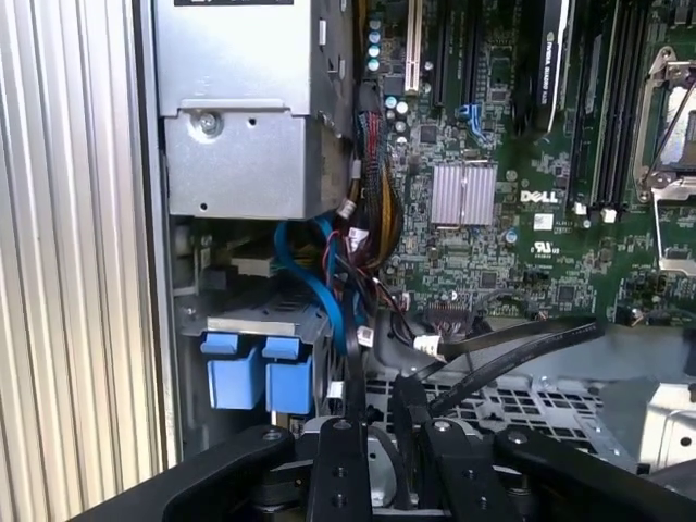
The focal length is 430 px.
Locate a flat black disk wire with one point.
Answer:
(502, 368)

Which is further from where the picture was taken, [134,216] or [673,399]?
[134,216]

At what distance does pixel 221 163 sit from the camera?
7.28 inches

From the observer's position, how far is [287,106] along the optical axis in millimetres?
176

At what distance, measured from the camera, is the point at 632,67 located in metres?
0.279

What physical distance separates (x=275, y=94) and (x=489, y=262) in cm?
21.0

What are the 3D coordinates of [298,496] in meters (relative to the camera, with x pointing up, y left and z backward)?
(-0.055, 0.012, -0.102)

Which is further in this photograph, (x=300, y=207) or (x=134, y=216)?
(x=134, y=216)

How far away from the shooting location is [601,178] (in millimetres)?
293

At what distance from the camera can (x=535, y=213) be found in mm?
311

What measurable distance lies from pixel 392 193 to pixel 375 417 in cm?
16.8

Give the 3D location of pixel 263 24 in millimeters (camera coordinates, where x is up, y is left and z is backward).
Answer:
(96, 34, -171)

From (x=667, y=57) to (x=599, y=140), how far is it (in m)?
0.074

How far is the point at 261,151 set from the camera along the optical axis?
182 mm

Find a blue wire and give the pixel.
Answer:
(331, 306)

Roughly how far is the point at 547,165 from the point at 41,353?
0.473 metres

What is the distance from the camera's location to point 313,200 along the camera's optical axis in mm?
203

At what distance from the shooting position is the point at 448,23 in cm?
28.9
